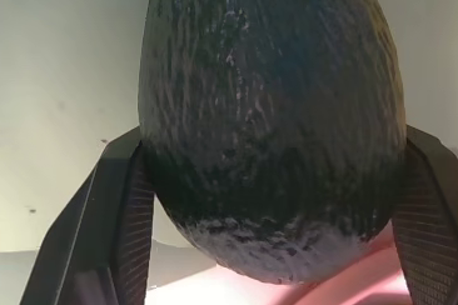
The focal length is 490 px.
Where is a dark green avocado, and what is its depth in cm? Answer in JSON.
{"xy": [274, 119], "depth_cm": 8.7}
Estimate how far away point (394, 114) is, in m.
0.096
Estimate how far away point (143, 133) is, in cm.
10.5
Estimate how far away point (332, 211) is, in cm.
9.2
